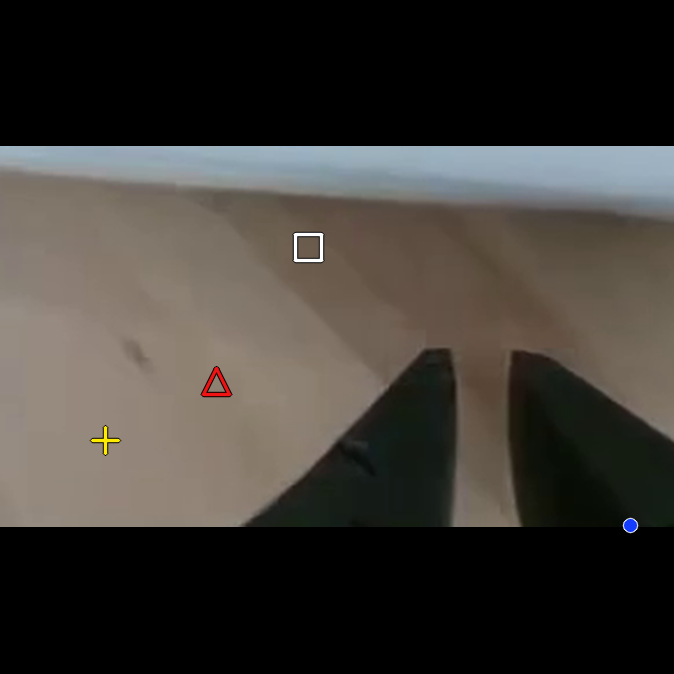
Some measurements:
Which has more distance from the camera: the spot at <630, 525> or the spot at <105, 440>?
the spot at <105, 440>
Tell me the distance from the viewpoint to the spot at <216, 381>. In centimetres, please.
11.3 centimetres
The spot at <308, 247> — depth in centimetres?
10.7 centimetres
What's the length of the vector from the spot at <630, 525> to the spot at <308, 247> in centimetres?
5.8 centimetres
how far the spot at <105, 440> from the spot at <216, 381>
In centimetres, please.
2.1 centimetres
